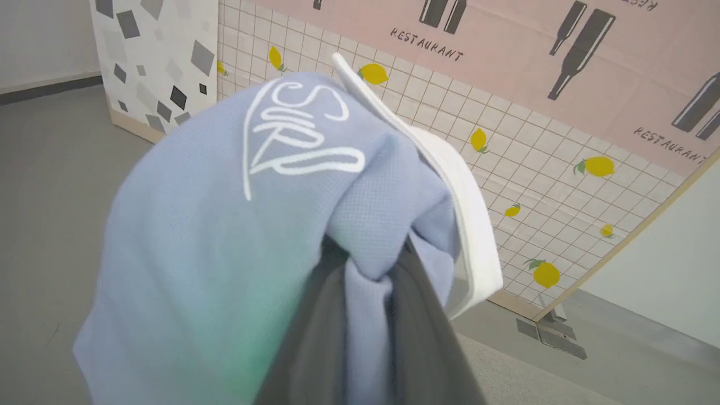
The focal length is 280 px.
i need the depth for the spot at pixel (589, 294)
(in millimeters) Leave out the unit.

1019

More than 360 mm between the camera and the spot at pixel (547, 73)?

Yes

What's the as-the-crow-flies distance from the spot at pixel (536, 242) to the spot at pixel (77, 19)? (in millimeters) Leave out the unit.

2004

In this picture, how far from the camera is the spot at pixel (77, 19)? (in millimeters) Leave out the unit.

1117

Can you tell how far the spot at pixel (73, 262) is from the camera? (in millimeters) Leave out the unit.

674

